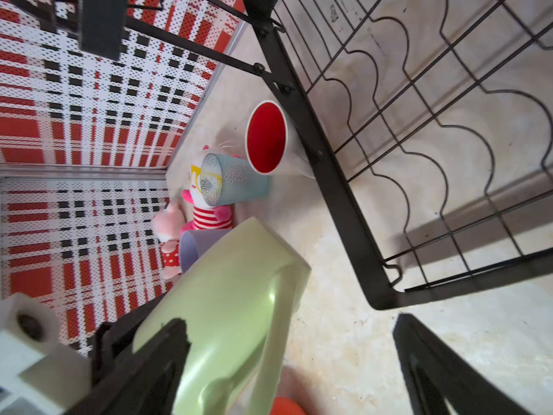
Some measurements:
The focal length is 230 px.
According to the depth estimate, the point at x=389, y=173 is 24.2 centimetres from the camera.
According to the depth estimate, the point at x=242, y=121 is 46.8 centimetres from the camera.
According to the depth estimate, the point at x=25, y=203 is 67.7 centimetres from the camera.
